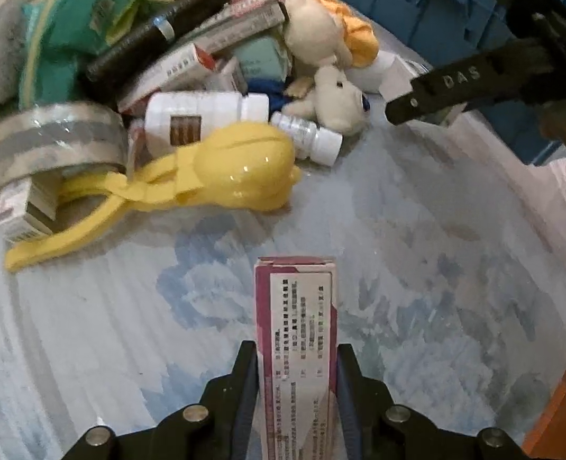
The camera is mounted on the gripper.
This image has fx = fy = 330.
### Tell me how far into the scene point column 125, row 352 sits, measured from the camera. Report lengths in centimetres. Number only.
14.6

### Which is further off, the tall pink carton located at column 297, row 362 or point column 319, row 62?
point column 319, row 62

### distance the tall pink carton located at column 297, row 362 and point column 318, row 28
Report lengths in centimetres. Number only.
21.5

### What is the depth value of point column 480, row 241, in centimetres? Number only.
21.4

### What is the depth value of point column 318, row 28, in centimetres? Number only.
20.2

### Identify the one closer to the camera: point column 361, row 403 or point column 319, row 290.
point column 361, row 403

